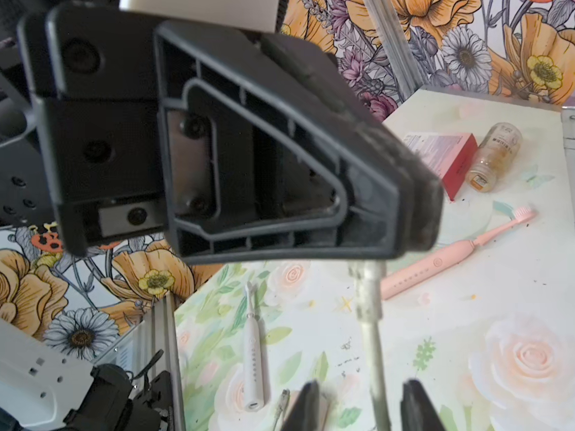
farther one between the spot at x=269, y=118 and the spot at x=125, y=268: spot at x=125, y=268
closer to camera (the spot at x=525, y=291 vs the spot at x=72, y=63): spot at x=72, y=63
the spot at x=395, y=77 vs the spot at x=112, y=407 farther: spot at x=395, y=77
